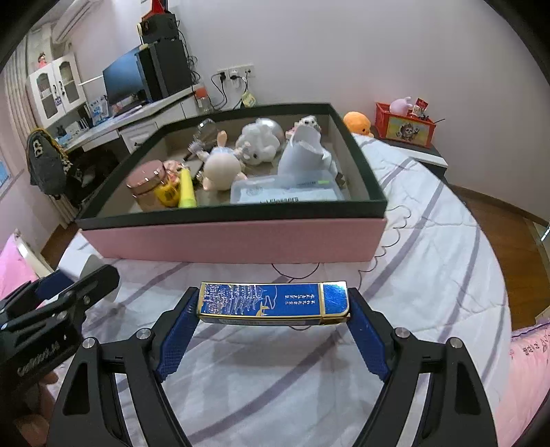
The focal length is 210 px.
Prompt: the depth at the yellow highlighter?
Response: The camera's distance to the yellow highlighter comes out to 7.4 inches.

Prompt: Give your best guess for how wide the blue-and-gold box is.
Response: The breadth of the blue-and-gold box is about 0.8 inches.

